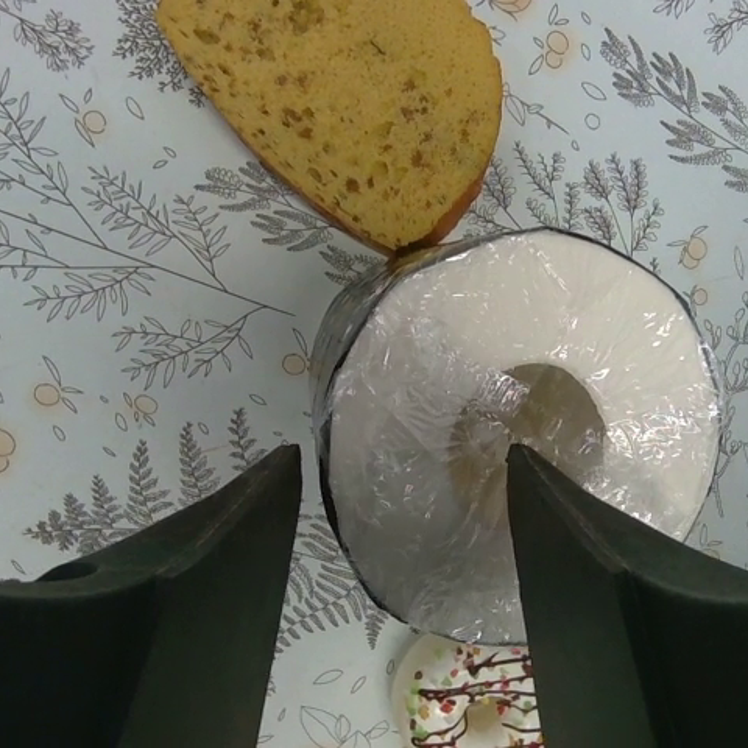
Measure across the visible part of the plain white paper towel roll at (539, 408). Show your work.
Actual size ≈ 9.5 cm
Edges: (341, 537), (686, 313)
Size in the image = sqrt((686 - 341)^2 + (537 - 313)^2) = 411 px
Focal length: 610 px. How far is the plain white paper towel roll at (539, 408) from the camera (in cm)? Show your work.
Distance from the camera = focal length * actual size / size in the image = 610 * 9.5 / 411 = 14.1 cm
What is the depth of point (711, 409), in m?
0.15
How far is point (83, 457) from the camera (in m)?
0.22
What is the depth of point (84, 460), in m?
0.22
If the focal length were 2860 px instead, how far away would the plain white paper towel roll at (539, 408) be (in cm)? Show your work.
Distance from the camera = focal length * actual size / size in the image = 2860 * 9.5 / 411 = 66.1 cm
